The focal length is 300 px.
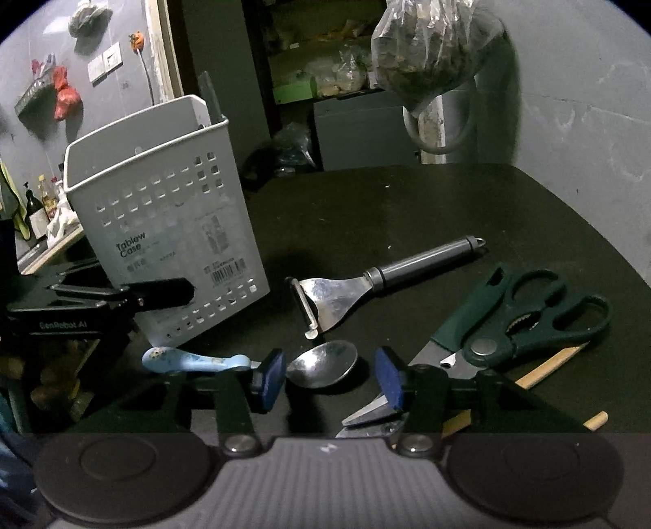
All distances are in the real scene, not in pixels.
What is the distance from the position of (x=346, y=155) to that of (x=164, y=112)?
99.6 cm

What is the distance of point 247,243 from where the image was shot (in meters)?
0.214

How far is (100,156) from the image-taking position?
0.173 m

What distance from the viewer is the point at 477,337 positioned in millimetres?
157

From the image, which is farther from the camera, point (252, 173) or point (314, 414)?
point (252, 173)

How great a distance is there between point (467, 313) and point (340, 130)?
3.428 feet

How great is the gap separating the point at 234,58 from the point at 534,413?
218.3 centimetres

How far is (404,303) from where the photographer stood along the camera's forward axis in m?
0.212

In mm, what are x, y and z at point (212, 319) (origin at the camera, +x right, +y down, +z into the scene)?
(-89, 26, 215)

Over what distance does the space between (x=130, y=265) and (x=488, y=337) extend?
22.1 cm

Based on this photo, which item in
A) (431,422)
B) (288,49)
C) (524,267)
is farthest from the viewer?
(288,49)

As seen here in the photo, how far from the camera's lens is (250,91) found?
1.630m

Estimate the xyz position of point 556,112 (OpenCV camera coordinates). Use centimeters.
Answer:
(31.3, -23.8, 27.9)

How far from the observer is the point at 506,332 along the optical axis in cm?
15.4

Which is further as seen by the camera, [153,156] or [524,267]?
[524,267]

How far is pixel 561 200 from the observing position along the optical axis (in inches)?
12.33

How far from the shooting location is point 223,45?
4.677ft

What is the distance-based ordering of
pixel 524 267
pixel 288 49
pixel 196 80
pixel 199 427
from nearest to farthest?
1. pixel 199 427
2. pixel 524 267
3. pixel 196 80
4. pixel 288 49

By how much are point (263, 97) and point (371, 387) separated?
2022 mm

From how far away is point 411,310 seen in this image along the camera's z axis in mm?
206

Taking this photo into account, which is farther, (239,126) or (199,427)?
(239,126)

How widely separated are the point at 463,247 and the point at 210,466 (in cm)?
24.1

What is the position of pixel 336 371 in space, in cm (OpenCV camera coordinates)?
(0.3, 4.7, 15.9)
